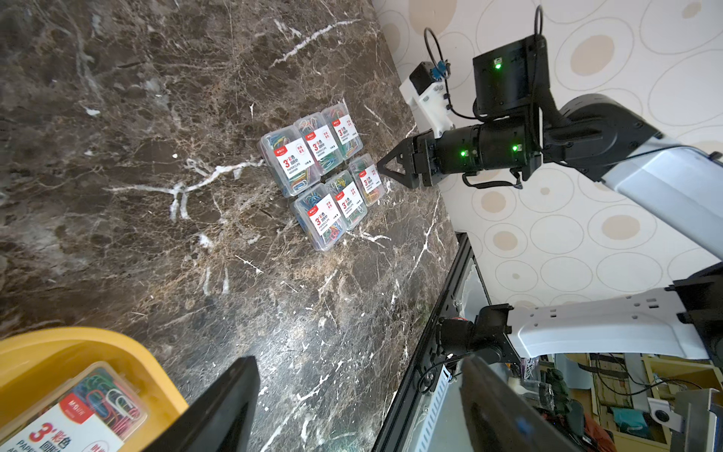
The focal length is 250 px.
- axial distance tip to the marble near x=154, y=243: 11.9 centimetres
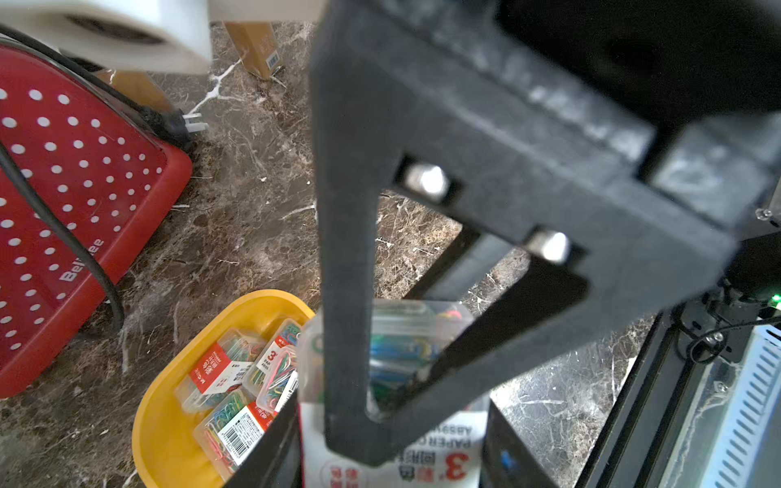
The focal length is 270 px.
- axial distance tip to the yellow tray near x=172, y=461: 6.1 centimetres
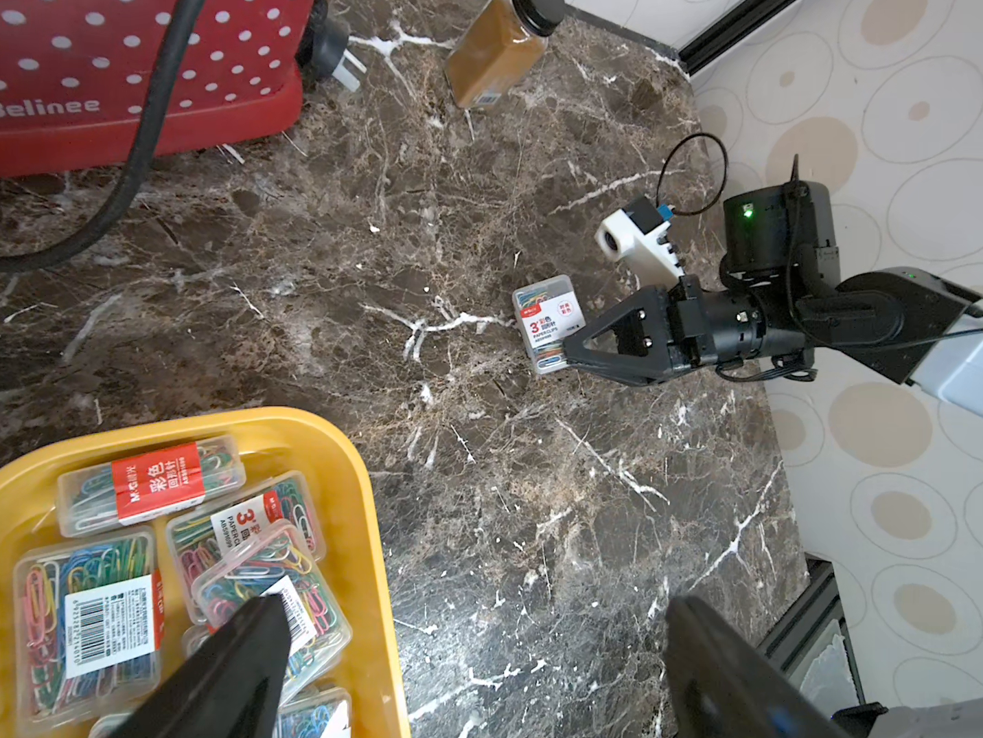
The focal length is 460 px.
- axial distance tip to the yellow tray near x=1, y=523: 7.0 centimetres
